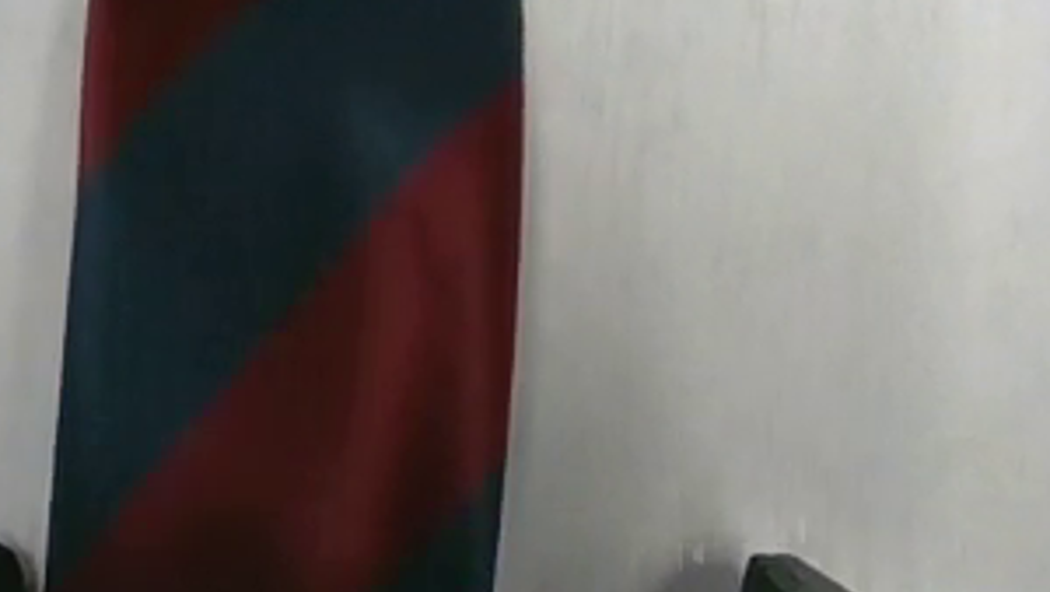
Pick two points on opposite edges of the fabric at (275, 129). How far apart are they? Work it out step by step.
Real size ≈ 4.0 cm
Edges: (80, 115), (520, 148)
Size in the image = √((520 − 80)² + (148 − 115)²) = 441 px
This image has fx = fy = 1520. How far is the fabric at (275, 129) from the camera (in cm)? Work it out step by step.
Depth = focal length × real size / size in the image = 1520 × 4.0 / 441 = 13.8 cm
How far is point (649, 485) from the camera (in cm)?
15.8
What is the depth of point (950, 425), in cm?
16.0
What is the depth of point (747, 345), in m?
0.16
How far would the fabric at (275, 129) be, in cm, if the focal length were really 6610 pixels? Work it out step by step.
Depth = focal length × real size / size in the image = 6610 × 4.0 / 441 = 60.0 cm
